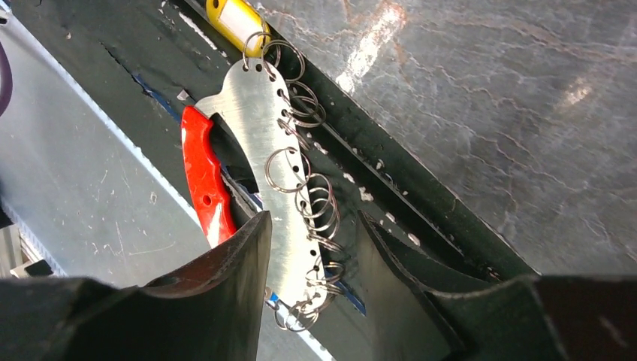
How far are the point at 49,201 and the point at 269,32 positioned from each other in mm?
393

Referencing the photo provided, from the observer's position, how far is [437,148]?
137 millimetres

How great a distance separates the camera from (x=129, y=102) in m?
0.23

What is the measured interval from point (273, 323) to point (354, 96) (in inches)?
7.14

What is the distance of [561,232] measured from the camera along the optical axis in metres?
0.12

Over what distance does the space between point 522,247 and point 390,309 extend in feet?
0.27

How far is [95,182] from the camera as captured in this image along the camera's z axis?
0.31 metres

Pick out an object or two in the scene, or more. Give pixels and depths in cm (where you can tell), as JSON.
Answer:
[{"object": "black rail", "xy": [421, 219], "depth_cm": 16.8}, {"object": "keyring", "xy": [270, 173]}, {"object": "tabletop", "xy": [488, 112], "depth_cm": 12.2}]

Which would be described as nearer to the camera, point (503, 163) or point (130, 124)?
point (503, 163)

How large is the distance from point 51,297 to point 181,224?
23.9cm

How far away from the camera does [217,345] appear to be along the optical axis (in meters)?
0.07

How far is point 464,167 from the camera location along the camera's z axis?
0.439 feet

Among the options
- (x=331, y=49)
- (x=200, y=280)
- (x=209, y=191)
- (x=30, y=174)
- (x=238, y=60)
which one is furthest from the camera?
(x=30, y=174)

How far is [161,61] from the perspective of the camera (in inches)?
7.93

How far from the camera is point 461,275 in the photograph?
0.259 feet

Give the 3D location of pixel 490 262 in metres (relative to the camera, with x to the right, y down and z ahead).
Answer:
(0.087, 0.041, 0.160)

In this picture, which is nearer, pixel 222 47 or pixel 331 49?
pixel 331 49

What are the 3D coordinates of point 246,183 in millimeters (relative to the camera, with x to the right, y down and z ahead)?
(-43, 2, 194)
